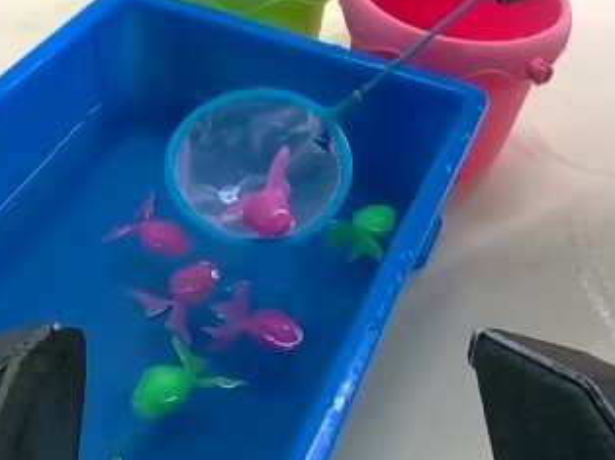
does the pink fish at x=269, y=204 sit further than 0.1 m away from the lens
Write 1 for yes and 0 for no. 1
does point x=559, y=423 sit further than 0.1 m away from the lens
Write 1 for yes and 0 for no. 0
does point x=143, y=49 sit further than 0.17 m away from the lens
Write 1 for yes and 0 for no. 1
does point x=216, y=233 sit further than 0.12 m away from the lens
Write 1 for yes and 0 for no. 1
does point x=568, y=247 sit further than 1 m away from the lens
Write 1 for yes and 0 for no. 0
